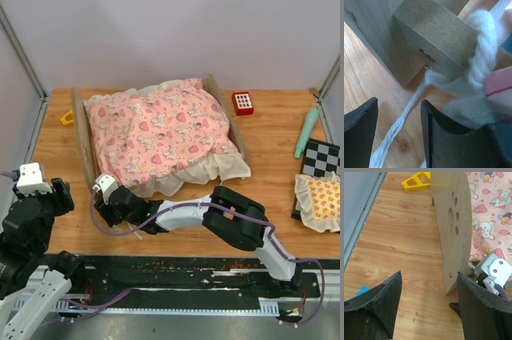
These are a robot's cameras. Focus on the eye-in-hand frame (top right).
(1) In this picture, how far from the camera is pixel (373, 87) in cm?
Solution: 16.8
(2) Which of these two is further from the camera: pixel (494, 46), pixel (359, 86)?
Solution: pixel (359, 86)
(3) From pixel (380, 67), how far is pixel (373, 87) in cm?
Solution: 2.6
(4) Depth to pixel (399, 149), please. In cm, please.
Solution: 15.8
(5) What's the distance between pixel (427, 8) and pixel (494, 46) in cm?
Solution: 3.8
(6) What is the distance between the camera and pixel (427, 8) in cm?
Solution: 7.8
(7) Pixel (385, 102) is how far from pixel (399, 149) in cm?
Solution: 5.3
